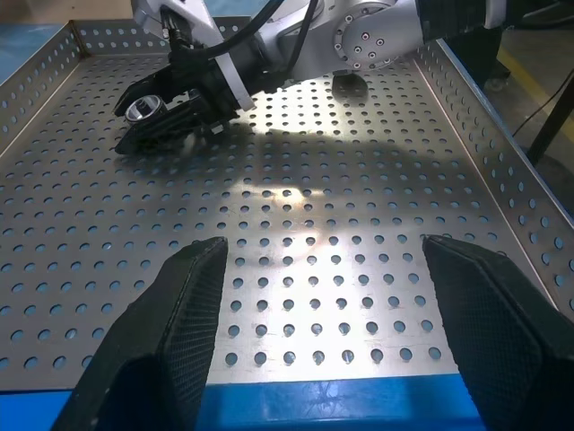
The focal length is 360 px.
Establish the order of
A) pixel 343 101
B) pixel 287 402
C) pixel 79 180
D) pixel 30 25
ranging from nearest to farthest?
pixel 287 402 < pixel 79 180 < pixel 343 101 < pixel 30 25

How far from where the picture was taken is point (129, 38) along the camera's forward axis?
1.353 feet

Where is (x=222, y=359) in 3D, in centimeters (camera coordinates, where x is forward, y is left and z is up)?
(18.1, 3.4, -7.4)

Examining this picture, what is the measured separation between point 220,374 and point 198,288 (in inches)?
4.64

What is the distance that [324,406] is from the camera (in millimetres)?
121

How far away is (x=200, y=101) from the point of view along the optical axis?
0.272m

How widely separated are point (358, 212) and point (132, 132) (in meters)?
0.198

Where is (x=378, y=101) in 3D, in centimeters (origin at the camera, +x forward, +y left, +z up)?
(34.2, -9.0, 11.5)

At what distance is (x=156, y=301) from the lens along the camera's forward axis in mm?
70

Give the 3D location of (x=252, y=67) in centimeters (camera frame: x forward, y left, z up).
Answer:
(26.7, 2.7, 11.5)

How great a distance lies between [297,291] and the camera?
8.10 inches

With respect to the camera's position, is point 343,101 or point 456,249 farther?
point 343,101

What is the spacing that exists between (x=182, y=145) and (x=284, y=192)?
10.7 centimetres

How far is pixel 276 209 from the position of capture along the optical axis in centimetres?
25.0

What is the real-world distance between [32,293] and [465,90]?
0.358 m

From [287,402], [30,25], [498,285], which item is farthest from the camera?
[30,25]

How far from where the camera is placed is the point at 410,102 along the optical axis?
13.31 inches

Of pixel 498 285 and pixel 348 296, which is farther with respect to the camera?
pixel 348 296

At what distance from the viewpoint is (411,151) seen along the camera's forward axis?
0.291 m

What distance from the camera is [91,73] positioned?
395mm

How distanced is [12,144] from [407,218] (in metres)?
0.342

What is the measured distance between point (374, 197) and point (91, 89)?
32.2cm

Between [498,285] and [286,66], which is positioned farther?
[286,66]
